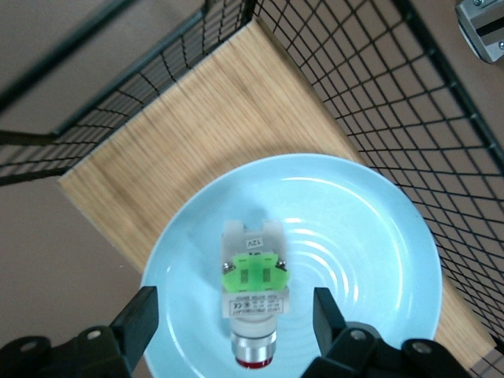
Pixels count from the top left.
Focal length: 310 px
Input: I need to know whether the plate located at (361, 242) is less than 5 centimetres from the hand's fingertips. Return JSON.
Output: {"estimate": false}
